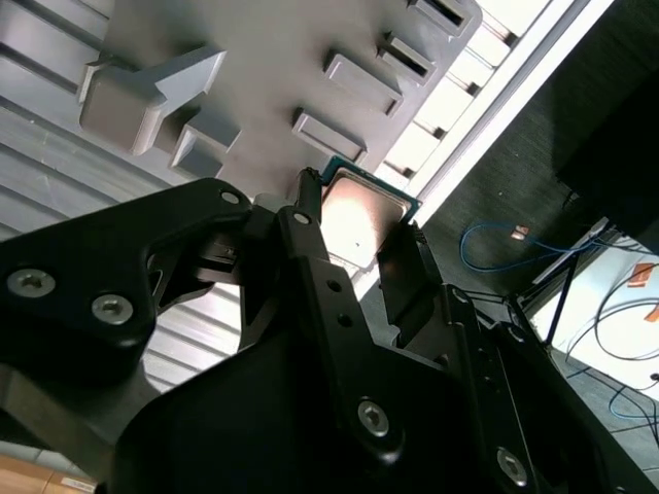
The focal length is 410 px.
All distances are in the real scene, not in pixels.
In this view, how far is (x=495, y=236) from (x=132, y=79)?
4.466ft

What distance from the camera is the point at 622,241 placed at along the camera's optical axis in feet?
3.80

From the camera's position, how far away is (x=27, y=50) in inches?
11.58

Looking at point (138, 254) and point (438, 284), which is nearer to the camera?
point (138, 254)

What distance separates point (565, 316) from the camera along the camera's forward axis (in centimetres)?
134.3

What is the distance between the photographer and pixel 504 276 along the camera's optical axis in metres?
1.46

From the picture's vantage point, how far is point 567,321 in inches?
53.44

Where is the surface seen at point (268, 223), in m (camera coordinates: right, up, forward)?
(-0.017, 0.006, 0.115)

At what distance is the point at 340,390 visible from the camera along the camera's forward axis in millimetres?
65

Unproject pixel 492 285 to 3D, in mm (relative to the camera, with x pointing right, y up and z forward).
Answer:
(598, -150, 1480)

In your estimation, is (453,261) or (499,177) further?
(453,261)

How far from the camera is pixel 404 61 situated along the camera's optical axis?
273 millimetres

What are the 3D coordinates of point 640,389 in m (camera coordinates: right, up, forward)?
(1.207, -0.561, 1.557)

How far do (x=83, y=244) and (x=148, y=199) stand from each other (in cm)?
2.2

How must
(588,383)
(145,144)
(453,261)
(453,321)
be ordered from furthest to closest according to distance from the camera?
(588,383)
(453,261)
(145,144)
(453,321)

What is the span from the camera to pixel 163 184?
35.0 centimetres

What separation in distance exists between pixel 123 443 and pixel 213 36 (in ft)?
0.95

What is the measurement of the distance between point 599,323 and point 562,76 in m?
0.82

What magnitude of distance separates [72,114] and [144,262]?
12.28 inches

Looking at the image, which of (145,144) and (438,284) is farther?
(145,144)

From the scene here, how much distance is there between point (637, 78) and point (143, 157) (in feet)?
4.29

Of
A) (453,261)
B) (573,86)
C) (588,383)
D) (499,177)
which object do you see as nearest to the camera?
(573,86)

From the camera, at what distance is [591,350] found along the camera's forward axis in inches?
56.46
